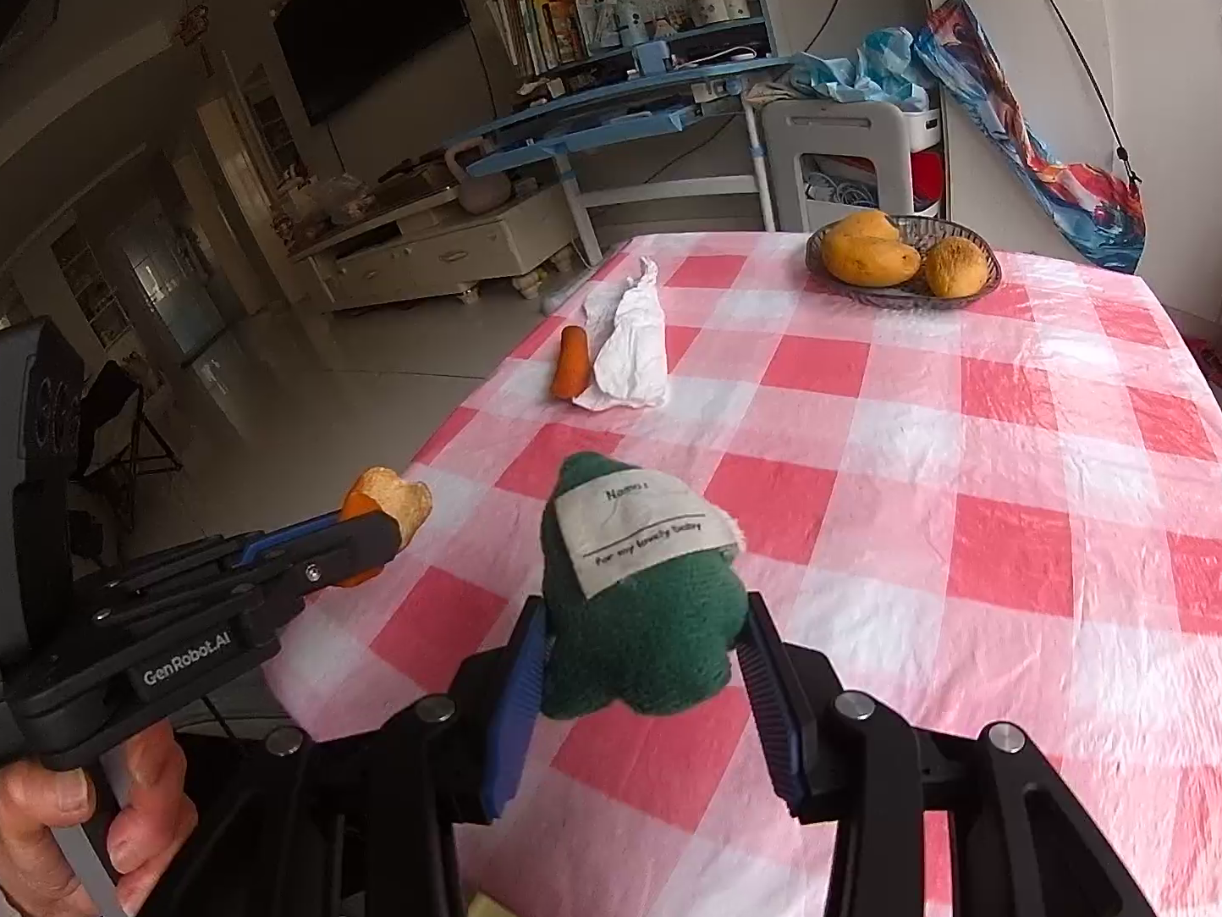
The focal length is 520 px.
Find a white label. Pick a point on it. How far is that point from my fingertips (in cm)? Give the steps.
Where the fingertips would meet: pixel (648, 626), depth ≈ 12.9 cm
White label: pixel (637, 529), depth ≈ 10.9 cm
Ahead = object depth - fingertip depth = 10.9 - 12.9 = -2.0 cm
Right of the fingertips ≈ -0.2 cm
Down from the fingertips ≈ -2.7 cm
Distance = √(ahead² + right² + down²) = √((-2.0)² + (-0.2)² + (-2.7)²) = 3.4 cm
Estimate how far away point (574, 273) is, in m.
1.577
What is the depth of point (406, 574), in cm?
24.0
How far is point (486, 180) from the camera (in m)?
1.306
